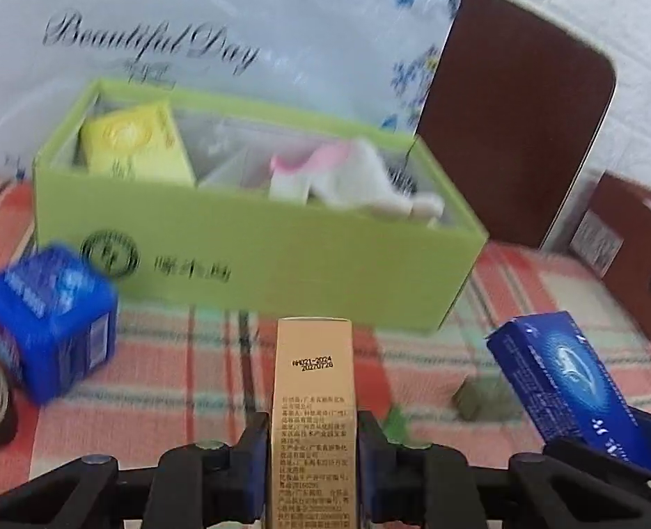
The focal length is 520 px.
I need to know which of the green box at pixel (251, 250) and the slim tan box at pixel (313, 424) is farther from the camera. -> The green box.
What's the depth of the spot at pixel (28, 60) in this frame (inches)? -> 13.4 inches.
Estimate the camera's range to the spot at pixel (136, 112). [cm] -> 34.1 centimetres.
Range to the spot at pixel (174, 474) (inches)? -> 3.3 inches.
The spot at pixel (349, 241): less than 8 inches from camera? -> No.
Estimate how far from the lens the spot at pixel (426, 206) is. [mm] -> 299 millimetres.
